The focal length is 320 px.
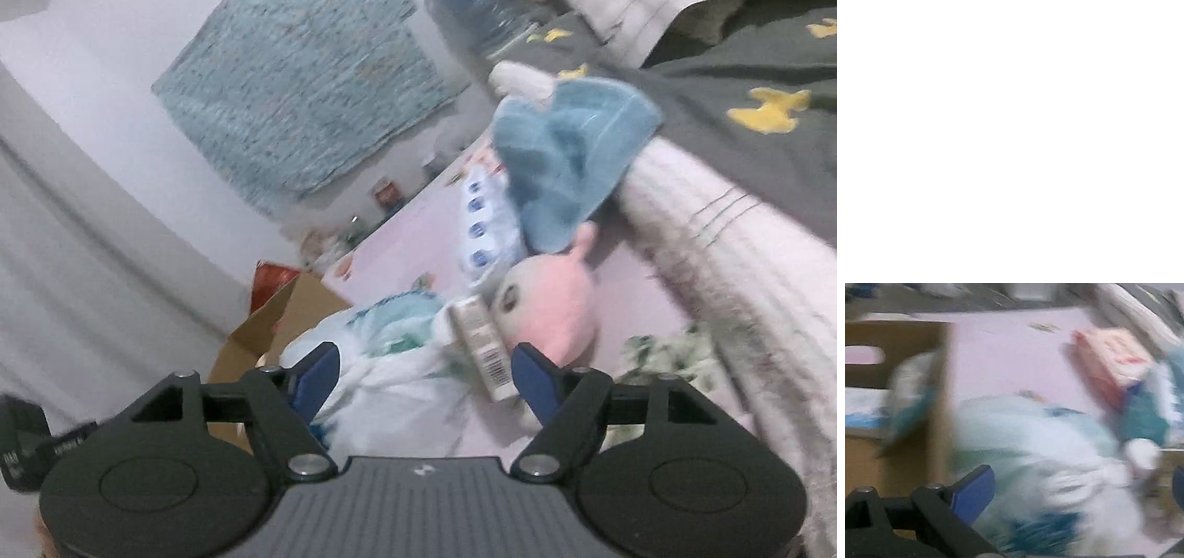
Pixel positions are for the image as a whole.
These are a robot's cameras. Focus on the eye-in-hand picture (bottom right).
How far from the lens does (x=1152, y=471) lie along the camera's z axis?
0.336m

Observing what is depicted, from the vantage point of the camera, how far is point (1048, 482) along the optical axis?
0.251 m

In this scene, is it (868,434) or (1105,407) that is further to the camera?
(1105,407)

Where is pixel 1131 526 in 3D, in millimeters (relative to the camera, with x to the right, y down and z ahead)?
(104, 100, 267)

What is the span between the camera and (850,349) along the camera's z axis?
41.3 centimetres

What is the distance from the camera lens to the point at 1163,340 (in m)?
0.516

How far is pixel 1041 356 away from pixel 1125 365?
0.152m

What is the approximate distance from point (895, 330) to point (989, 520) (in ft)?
0.880

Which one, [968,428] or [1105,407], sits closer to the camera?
[968,428]

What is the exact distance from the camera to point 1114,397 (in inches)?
18.75

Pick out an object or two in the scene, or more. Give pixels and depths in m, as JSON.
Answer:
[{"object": "cardboard box", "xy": [864, 327], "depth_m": 0.372}]

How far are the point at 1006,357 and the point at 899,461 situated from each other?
27.2cm

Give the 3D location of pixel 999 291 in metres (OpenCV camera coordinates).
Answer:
(-0.113, -0.736, 1.732)

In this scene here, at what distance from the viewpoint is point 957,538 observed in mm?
75

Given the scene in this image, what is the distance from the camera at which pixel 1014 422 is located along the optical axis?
0.921 feet

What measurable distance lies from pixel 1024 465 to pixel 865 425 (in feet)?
0.746

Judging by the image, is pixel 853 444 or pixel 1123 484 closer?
pixel 1123 484

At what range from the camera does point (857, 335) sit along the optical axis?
37.6 centimetres
